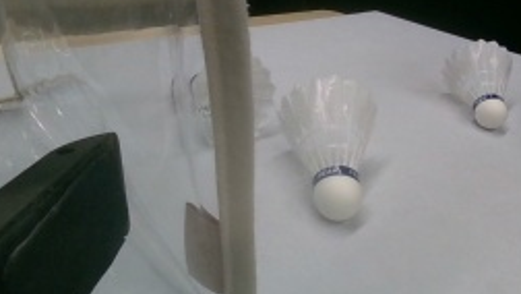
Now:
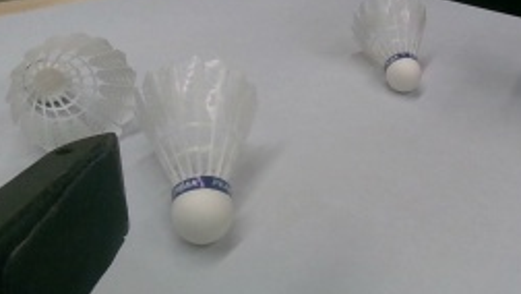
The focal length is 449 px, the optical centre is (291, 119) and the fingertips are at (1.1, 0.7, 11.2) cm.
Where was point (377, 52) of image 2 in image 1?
[466, 93]
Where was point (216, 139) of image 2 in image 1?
[350, 139]
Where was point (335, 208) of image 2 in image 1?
[439, 209]
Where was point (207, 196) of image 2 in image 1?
[344, 181]
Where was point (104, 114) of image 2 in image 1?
[245, 119]
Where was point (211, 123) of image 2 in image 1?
[347, 126]
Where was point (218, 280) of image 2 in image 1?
[348, 250]
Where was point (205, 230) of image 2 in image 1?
[341, 209]
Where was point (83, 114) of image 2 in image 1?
[227, 118]
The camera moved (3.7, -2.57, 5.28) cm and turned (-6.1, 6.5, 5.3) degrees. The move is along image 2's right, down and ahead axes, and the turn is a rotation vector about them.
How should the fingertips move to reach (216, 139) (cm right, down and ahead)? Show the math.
Match in image 1: (350, 139)
Lens distortion: small
With the camera's turn undone = (350, 139) rotated by (6.1, -6.5, -5.3) degrees = (298, 88)
Shift in x = 298 - 216 = 82 px
Pixels from centre = 298 - 291 = 7 px
Depth = (focal length * move right - pixels from centre * move ahead) / shift = (449 * 3.7 - 7 * 5.28) / 82 = (1661.3 - 36.96) / 82 = 1624.34 / 82 = 19.8 cm
Right of the camera = (x - centre x) * depth / focal length = (216 - 291) * 19.8 / 449 = -3.3 cm
Down from the camera = (y - centre y) * depth / focal length = (139 - 119) * 19.8 / 449 = 0.9 cm
From the fingertips = (right, down, depth) - fingertips = (-3.3, 0.9, 19.8) - (1.1, 0.7, 11.2) = (-4.4, 0.2, 8.6) cm
Is that point where the fingertips would close? no
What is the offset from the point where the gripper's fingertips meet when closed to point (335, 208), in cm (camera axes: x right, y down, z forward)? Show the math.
Match in image 1: (439, 209)
Lens distortion: small
With the camera's turn undone = (439, 209) rotated by (6.1, -6.5, -5.3) degrees = (388, 147)
Shift in y = 147 - 208 = -61 px
Pixels from centre = 147 - 119 = 28 px
Depth = (focal length * move down - pixels from centre * move ahead) / shift = (449 * (-2.57) - 28 * 5.28) / (-61) = (-1153.93 - 147.84) / (-61) = -1301.77 / (-61) = 21.3 cm
Right of the camera = (x - centre x) * depth / focal length = (335 - 291) * 21.3 / 449 = 2.1 cm
Down from the camera = (y - centre y) * depth / focal length = (208 - 119) * 21.3 / 449 = 4.2 cm
From the fingertips = (right, down, depth) - fingertips = (2.1, 4.2, 21.3) - (1.1, 0.7, 11.2) = (1.0, 3.5, 10.1) cm
Is that point where the fingertips would close? no
